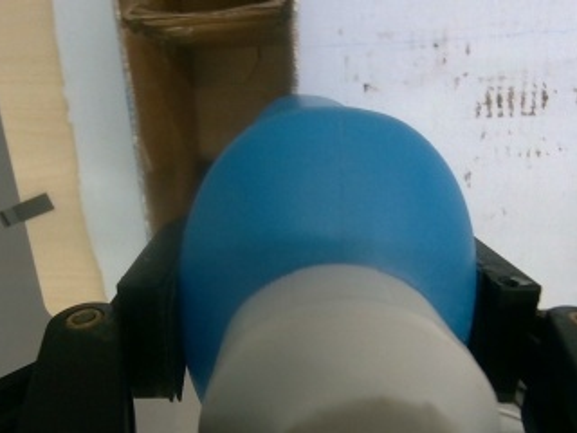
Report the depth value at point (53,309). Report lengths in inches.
18.4
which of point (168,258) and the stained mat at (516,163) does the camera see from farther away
stained mat at (516,163)
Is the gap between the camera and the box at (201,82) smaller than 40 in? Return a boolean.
True
